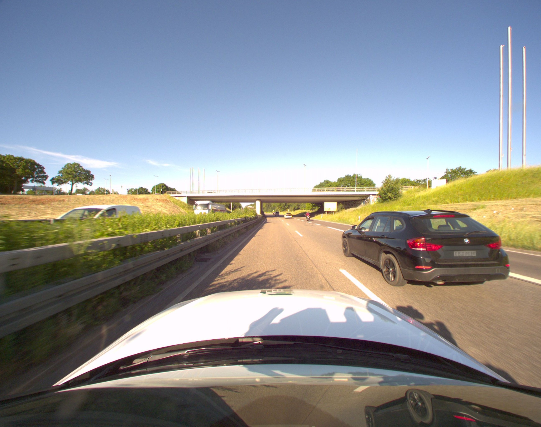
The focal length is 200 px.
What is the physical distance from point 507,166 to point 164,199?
71045mm

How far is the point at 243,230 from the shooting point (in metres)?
14.8

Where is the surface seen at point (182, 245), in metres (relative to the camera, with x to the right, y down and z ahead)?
(-2.38, 0.86, 5.22)

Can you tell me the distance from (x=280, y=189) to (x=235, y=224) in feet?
131

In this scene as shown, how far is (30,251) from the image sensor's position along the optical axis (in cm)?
219

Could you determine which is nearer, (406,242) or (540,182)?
(406,242)

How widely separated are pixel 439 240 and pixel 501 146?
40.7 metres

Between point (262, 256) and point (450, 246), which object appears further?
point (262, 256)

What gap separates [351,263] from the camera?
5.93 m

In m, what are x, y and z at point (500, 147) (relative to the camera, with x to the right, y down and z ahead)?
(32.35, -9.13, 28.89)

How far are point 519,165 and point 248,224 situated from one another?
32107 millimetres

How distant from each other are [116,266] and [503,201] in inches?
957

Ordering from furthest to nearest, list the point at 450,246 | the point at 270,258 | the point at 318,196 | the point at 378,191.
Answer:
the point at 318,196, the point at 378,191, the point at 270,258, the point at 450,246

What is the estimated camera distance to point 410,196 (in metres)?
32.5

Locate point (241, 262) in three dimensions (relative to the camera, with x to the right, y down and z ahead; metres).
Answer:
(-1.00, 1.52, 6.22)

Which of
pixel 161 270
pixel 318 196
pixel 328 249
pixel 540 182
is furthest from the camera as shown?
pixel 318 196

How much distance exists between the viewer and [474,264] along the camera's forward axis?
109 inches

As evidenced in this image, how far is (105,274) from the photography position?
2905 millimetres

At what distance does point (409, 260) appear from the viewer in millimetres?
3653

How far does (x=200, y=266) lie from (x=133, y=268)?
2.34 meters

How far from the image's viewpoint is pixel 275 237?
41.0ft

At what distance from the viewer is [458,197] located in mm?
23632
